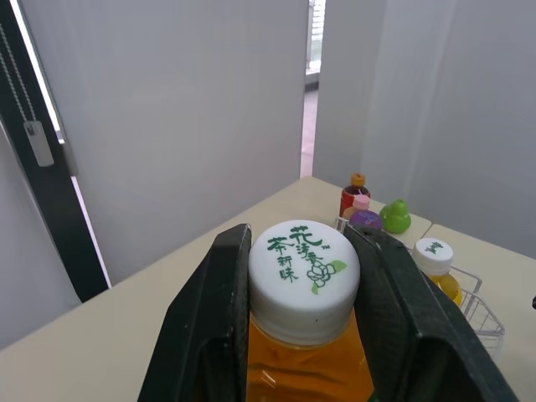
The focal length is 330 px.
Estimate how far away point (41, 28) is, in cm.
50.4
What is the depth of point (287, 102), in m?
0.967
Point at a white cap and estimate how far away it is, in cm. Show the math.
Pixel: (304, 264)
Endpoints: (304, 220), (304, 344)
Apparent size = 344 - 220 = 124 px
True size ≈ 3.3 cm
Depth = focal length · true size / apparent size = 330 · 3.3 / 124 = 8.8 cm
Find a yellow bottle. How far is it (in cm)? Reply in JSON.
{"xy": [315, 282], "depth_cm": 7.9}
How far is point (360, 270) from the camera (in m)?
0.083
